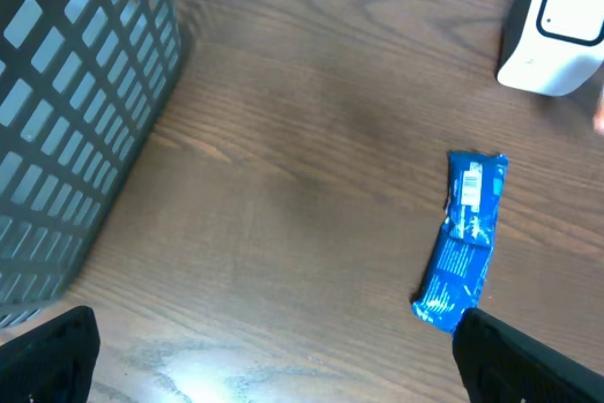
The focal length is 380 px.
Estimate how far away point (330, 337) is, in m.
0.374
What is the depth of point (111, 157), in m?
0.343
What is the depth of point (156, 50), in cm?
34.3
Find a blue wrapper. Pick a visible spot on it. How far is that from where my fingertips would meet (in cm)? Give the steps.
Where the fingertips would meet: pixel (270, 328), depth ≈ 9.5 cm
Blue wrapper: pixel (464, 245), depth ≈ 37.5 cm
Forward = object depth − fingertip depth = 37.5 − 9.5 = 28.0 cm
Right of the fingertips ≈ 19.3 cm
Down from the fingertips ≈ 1.6 cm
Straight-line distance = √(forward² + right² + down²) = √(28.0² + 19.3² + 1.6²) = 34.0 cm
